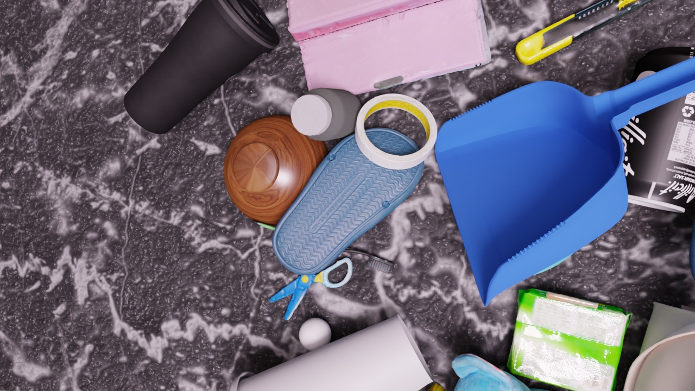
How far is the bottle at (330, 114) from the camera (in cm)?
57.9
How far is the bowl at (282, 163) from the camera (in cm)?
62.8
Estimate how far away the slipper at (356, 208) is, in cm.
59.7
